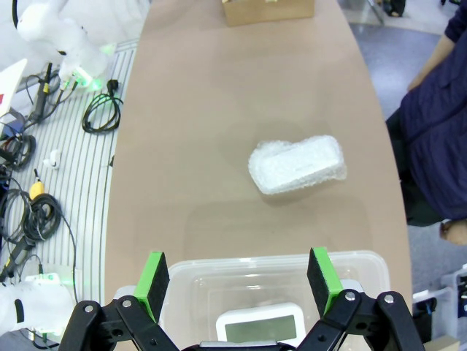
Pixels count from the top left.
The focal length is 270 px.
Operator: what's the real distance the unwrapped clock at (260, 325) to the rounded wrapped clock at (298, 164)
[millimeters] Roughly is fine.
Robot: 257mm
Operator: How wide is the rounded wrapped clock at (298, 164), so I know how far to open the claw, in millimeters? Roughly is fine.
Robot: 74mm
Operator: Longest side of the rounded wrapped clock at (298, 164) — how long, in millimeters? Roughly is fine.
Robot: 157mm
